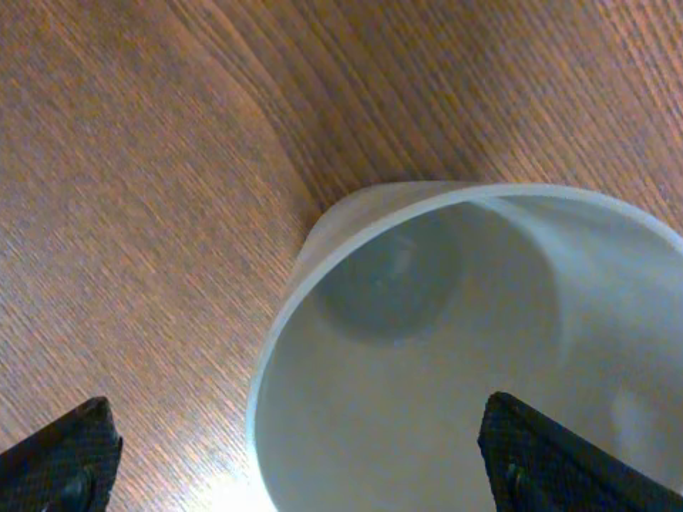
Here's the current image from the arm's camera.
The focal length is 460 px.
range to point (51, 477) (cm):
6.8
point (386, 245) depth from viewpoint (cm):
15.6
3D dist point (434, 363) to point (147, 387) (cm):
10.1
